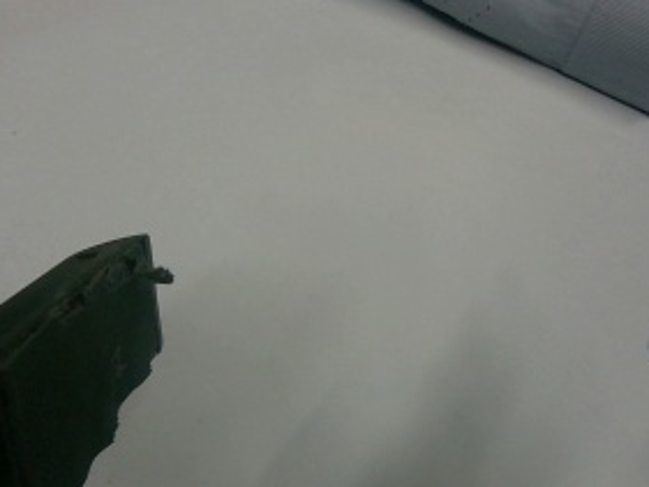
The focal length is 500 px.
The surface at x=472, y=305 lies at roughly 0.171 m from the camera.
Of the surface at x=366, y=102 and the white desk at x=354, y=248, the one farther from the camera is the surface at x=366, y=102.
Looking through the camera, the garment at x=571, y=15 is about 0.242 m away.
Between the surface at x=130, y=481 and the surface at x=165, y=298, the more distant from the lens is the surface at x=165, y=298.
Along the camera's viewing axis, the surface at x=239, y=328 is 0.160 m out.
